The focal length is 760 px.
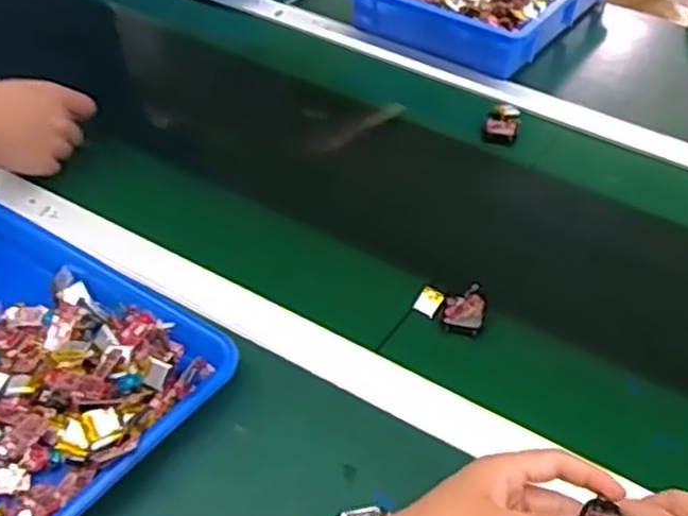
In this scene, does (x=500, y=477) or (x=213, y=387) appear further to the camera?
(x=213, y=387)

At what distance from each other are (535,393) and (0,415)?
39.0cm

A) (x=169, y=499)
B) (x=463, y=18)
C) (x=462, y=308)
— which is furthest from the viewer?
(x=463, y=18)

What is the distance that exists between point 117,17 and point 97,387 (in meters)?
0.854

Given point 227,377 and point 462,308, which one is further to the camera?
point 462,308

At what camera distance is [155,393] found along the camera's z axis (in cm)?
53.2

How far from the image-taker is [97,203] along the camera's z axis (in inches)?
35.63

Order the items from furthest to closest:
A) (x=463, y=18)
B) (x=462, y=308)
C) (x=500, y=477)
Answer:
(x=463, y=18) > (x=462, y=308) > (x=500, y=477)

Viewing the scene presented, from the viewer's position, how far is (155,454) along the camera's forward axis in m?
0.508

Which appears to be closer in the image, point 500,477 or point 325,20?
point 500,477

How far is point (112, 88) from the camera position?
128.5 centimetres

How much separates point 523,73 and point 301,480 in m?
0.576

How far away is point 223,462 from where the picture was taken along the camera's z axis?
1.757 ft

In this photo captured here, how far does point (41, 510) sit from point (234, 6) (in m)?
0.710

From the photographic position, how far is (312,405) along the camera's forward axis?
577 mm

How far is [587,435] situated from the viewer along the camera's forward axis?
0.598 m

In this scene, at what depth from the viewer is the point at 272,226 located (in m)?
1.227

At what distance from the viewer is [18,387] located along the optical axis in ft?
1.751

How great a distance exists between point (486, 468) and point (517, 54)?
55.9cm

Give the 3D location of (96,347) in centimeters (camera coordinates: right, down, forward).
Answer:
(-17.2, 6.5, 55.7)

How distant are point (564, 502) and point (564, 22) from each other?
675 mm

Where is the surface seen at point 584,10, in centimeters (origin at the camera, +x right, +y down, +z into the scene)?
(31.4, -31.9, 98.1)

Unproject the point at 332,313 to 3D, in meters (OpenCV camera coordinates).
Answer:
(-0.013, 0.085, 1.131)
